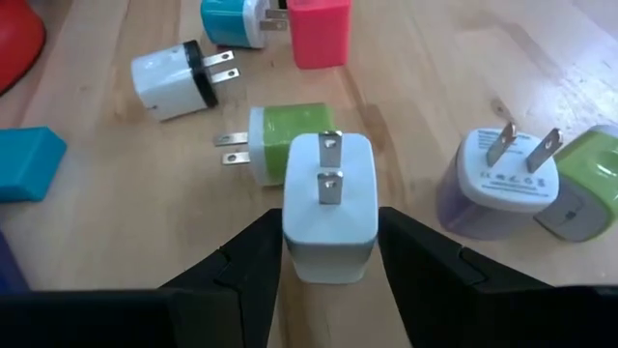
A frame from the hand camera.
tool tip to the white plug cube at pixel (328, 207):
2 centimeters.
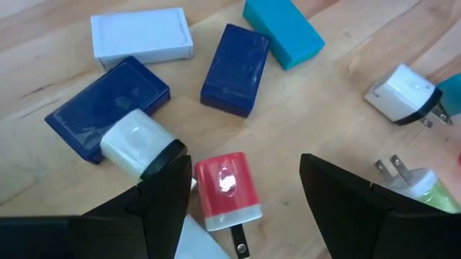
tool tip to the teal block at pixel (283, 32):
11 centimeters.
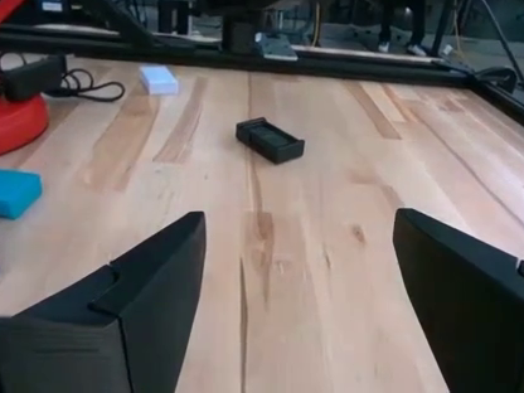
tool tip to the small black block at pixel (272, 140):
28 centimeters.
